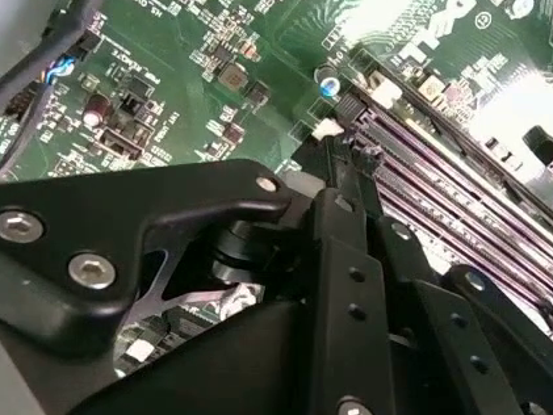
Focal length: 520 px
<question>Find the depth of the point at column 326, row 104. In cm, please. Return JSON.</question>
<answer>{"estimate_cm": 16.7}</answer>
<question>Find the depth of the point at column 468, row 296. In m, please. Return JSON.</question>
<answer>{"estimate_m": 0.113}</answer>
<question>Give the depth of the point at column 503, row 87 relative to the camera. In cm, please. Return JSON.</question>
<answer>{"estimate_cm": 16.8}</answer>
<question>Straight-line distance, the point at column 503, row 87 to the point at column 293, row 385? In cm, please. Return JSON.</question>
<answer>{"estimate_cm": 13.6}</answer>
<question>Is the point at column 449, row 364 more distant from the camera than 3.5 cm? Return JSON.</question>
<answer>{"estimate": true}</answer>
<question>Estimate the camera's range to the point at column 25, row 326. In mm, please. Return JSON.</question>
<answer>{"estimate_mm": 72}</answer>
